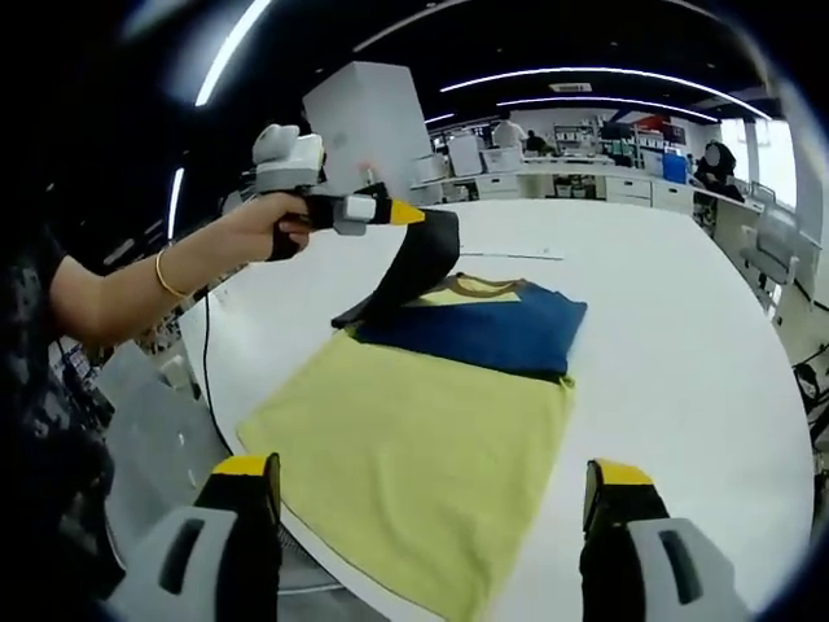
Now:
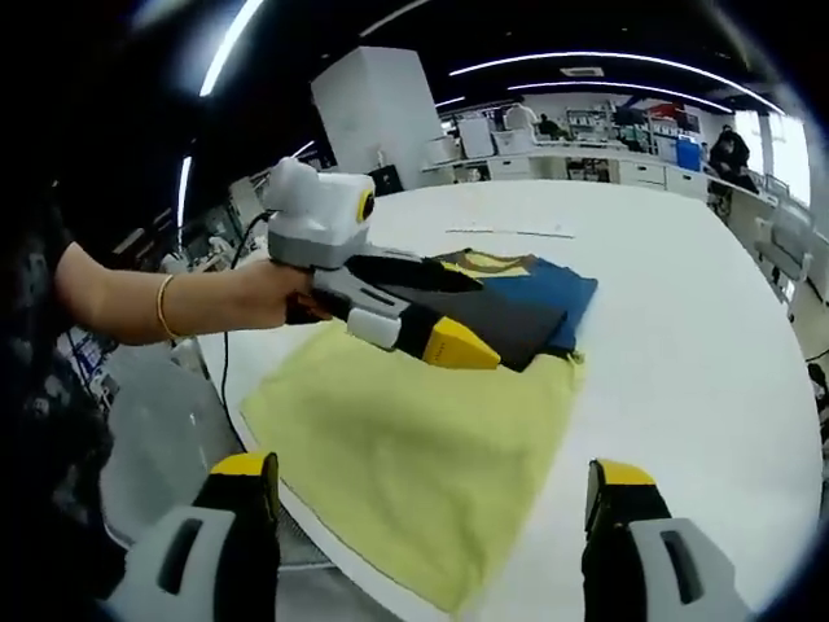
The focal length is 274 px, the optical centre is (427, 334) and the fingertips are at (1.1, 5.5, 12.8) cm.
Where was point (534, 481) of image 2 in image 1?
[531, 499]
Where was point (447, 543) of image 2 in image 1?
[450, 556]
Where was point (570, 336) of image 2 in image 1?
[562, 359]
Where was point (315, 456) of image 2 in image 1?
[315, 478]
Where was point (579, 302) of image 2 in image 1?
[569, 326]
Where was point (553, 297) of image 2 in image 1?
[544, 322]
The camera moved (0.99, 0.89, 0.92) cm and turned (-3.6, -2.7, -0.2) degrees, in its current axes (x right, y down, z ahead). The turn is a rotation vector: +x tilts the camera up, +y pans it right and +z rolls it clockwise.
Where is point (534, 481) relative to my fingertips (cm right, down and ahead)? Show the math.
Match in image 1: (531, 499)
Lens distortion: too large to triangulate
Depth by eye ~ 16.3 cm
Right of the camera ~ 7.5 cm
Down from the camera ~ 10.3 cm
Offset = (right, down, depth) - fingertips = (7.5, 10.3, 16.3) - (1.1, 5.5, 12.8) = (6.4, 4.8, 3.5) cm
Would closing now pinch that exact spot? no
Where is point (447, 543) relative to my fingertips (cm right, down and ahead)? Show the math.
Match in image 1: (450, 556)
Lens distortion: too large to triangulate
Depth by eye ~ 14.4 cm
Right of the camera ~ 1.3 cm
Down from the camera ~ 14.0 cm
Offset = (right, down, depth) - fingertips = (1.3, 14.0, 14.4) - (1.1, 5.5, 12.8) = (0.2, 8.5, 1.6) cm
Would closing now pinch that exact spot? no
